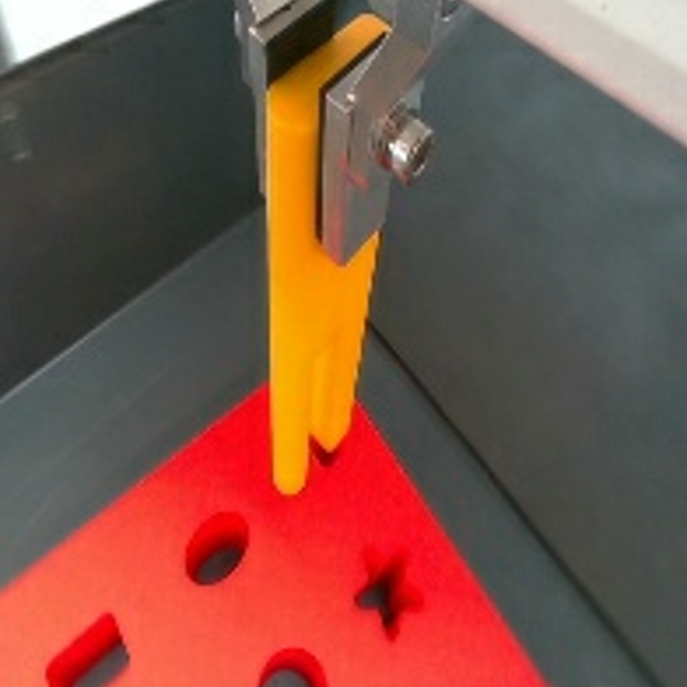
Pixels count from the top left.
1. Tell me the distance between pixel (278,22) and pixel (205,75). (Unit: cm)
28.6 cm
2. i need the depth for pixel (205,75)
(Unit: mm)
377 mm
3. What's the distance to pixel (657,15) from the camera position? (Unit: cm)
6.3 cm
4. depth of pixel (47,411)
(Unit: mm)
360 mm
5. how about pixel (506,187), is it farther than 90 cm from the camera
no
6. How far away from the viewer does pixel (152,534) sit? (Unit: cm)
29.3 cm
